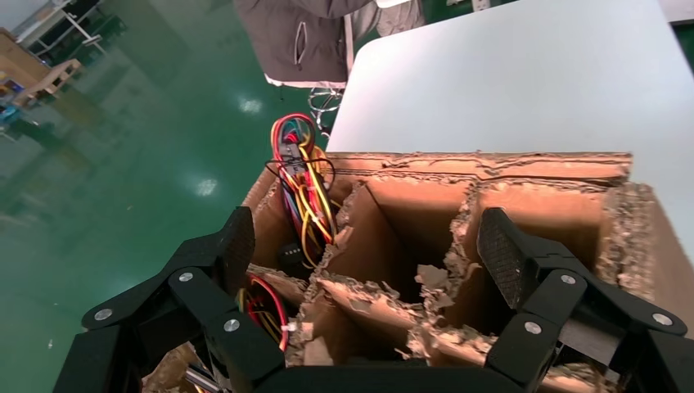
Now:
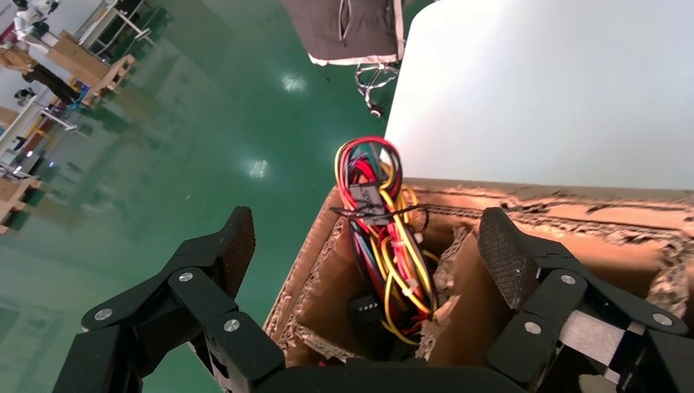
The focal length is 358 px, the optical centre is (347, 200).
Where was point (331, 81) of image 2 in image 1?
[285, 101]
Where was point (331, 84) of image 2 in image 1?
[285, 104]
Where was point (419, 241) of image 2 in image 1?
[326, 187]
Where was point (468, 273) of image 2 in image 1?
[362, 216]
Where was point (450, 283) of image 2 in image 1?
[347, 218]
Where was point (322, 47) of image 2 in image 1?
[278, 68]
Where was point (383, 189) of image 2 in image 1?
[301, 146]
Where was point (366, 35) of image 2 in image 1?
[319, 62]
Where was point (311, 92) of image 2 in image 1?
[265, 112]
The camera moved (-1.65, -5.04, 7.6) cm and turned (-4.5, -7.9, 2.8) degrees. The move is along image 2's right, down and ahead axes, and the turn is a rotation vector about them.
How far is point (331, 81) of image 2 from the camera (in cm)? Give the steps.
Match in image 1: (285, 101)
Lens distortion: small
With the camera's turn undone = (285, 101) rotated by (4.5, 7.9, -2.8) degrees = (329, 74)
Disparity in y = 74 - 81 = -7 px, too small to triangulate
Depth ≈ 215.9 cm
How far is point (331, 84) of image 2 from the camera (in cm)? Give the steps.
Match in image 1: (285, 104)
Lens distortion: small
With the camera's turn undone = (285, 104) rotated by (4.5, 7.9, -2.8) degrees = (329, 77)
Disparity in y = 77 - 84 = -7 px, too small to triangulate
Depth ≈ 214.1 cm
